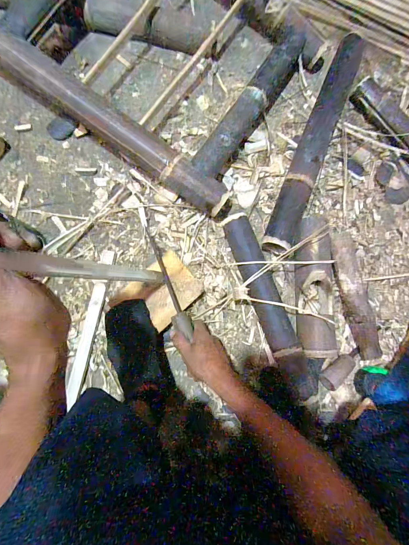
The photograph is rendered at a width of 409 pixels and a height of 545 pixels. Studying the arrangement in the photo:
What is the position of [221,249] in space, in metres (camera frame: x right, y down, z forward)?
(0.038, -0.051, 0.627)

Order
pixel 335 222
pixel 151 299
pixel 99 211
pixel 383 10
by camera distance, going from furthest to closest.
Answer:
pixel 383 10
pixel 335 222
pixel 99 211
pixel 151 299

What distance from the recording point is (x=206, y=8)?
0.685 m

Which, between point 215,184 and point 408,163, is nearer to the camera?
point 215,184

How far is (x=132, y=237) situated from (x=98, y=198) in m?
0.111

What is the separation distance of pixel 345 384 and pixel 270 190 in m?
0.481

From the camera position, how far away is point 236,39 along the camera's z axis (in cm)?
68.9

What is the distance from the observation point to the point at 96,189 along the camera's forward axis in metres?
0.614

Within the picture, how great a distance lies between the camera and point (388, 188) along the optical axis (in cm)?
68.5

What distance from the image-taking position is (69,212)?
601 mm

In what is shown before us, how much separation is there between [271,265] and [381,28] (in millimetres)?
755

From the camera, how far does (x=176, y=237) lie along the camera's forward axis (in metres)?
0.620

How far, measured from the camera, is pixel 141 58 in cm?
66.2

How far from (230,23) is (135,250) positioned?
23.58 inches

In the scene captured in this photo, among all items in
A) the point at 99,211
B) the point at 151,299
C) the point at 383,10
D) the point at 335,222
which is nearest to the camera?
the point at 151,299

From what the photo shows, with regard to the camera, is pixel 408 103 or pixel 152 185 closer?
pixel 152 185

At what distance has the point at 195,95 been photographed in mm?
665

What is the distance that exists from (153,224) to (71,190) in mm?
187

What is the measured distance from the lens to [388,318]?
656mm

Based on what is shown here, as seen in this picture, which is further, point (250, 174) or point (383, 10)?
point (383, 10)

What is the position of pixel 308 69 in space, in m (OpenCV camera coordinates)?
(0.253, -0.495, 0.684)

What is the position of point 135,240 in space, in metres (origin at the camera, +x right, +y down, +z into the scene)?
(-0.151, -0.069, 0.611)

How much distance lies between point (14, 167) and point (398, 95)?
92.0 centimetres
